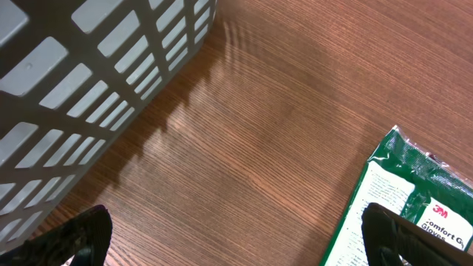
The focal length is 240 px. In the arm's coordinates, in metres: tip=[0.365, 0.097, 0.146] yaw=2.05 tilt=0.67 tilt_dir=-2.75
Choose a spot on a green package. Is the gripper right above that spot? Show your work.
Green package: at (408, 182)
Going straight down, the gripper lands at: (225, 197)
Error right in the picture ≈ 0.197 m
Error up in the picture ≈ 0.017 m
Picture right, in the arm's axes = (cos(yaw), sin(yaw)) = (cos(2.05), sin(2.05)) = (-0.461, 0.887)
Picture up, in the arm's axes = (-sin(yaw), cos(yaw)) = (-0.887, -0.461)
Move = error right * picture right + error up * picture up = 0.197 * (-0.461, 0.887) + 0.017 * (-0.887, -0.461) = (-0.106, 0.167) m
Goal = tip + move = (0.365, 0.097) + (-0.106, 0.167) = (0.259, 0.264) m
Distance to move = sqrt((-0.106)^2 + 0.167^2) = 0.198 m
Lined up (within 0.02 m)? 0.198 >= 0.02, so no
